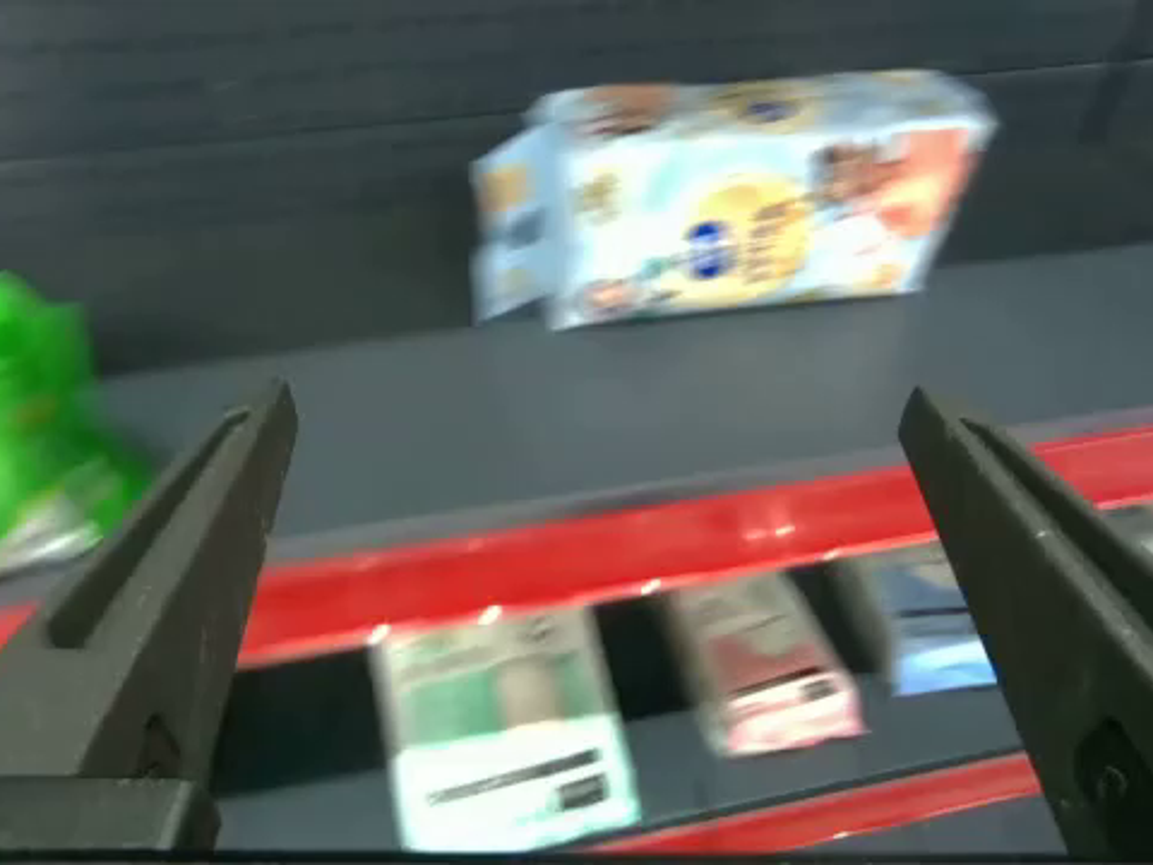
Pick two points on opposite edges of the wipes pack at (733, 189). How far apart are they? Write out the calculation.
True size ≈ 11.2 cm
Edge pixels: (723, 85), (746, 307)
Size in pixels = sqrt((746 - 723)^2 + (307 - 85)^2) = 223 px
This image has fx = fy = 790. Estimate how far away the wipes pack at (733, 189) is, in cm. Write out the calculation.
Depth = focal length * true size / size in pixels = 790 * 11.2 / 223 = 39.7 cm
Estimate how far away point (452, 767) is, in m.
0.62
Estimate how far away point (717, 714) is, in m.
0.68
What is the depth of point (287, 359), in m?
0.45
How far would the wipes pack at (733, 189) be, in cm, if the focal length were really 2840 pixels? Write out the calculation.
Depth = focal length * true size / size in pixels = 2840 * 11.2 / 223 = 142.6 cm
